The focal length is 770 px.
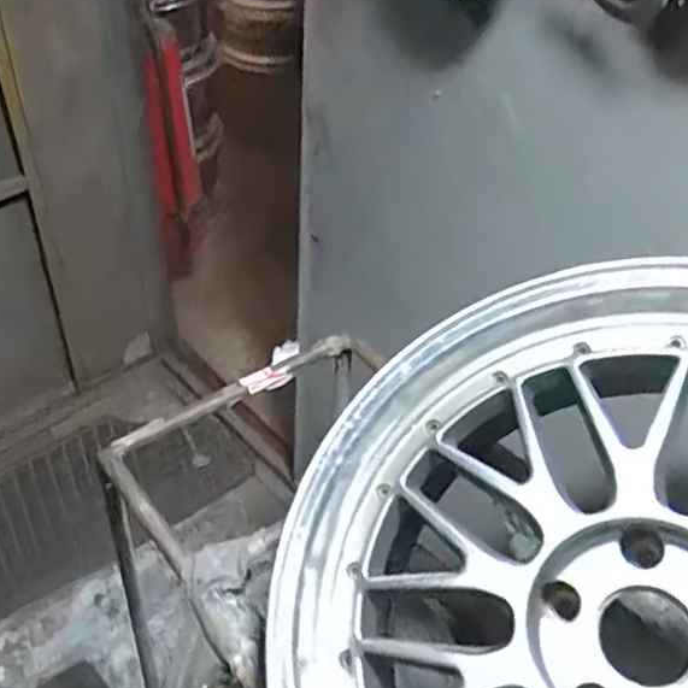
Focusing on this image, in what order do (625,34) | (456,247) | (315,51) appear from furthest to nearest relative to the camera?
(456,247) > (315,51) > (625,34)

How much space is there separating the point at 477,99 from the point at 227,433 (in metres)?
0.933

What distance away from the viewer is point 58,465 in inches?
60.71

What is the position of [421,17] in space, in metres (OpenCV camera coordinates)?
(0.087, -0.372, 0.889)

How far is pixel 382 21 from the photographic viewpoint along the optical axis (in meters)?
0.930

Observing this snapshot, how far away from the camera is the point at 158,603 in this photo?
141.3cm

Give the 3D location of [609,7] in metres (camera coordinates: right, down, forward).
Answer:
(0.240, -0.305, 0.719)

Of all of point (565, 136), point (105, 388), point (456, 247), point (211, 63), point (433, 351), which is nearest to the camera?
point (433, 351)

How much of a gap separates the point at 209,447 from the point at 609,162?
1011 millimetres

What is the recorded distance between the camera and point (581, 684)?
1.702 ft

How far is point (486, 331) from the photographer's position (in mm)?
617

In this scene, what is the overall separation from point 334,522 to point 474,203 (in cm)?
57.9

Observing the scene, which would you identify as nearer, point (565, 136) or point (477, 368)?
point (477, 368)

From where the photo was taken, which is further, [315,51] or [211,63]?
[211,63]

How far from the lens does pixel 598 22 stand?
2.443ft

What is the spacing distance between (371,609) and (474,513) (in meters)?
0.220

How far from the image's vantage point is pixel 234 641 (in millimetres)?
626

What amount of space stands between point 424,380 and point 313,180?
593 millimetres

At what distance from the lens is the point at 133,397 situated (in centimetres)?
173.7

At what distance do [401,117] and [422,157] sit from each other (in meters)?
0.067

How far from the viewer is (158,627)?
137.9 centimetres

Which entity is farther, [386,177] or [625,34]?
[386,177]

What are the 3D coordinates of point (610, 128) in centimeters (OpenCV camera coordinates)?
(29.0, -23.6, 86.6)
